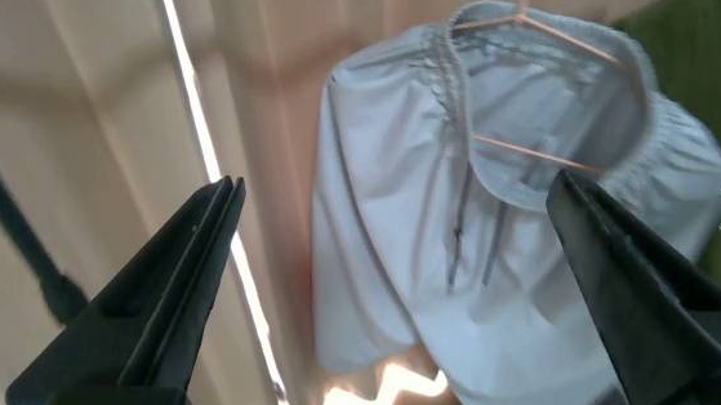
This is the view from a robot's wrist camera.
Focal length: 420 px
Input: Where along the depth axis is the point at (x=310, y=169), counting from the camera?
Output: 26.1 inches
Input: I need the actual distance from the point at (x=468, y=261) to the point at (x=686, y=203), not the on-screen one.
Output: 9.5 inches
Input: Please report the distance between the lens and the point at (x=85, y=146).
Output: 21.2 inches
Input: Which is nearest the camera out of the point at (x=197, y=57) and the point at (x=686, y=203)?
Output: the point at (x=686, y=203)
Input: Guess how far the point at (x=301, y=25) is from the lens.
Output: 20.6 inches
Input: Checking: how far is the point at (x=301, y=25) from the point at (x=197, y=57)?
Output: 5.3 inches
Input: Camera-to-point at (x=468, y=261) range?
Output: 21.7 inches
